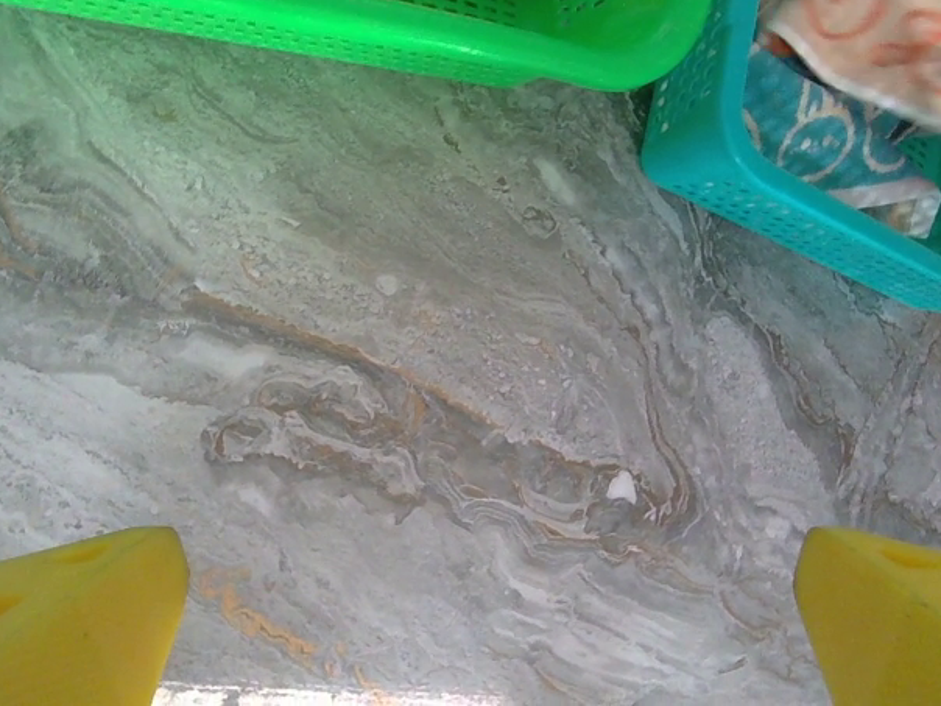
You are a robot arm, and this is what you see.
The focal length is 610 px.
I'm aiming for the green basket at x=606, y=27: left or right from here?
right
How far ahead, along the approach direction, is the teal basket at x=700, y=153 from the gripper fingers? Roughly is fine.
24 centimetres
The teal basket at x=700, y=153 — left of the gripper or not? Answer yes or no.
no
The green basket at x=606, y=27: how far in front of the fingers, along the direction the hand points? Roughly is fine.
25 centimetres
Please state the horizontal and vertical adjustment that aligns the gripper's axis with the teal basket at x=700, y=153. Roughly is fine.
right by 10 centimetres, up by 2 centimetres
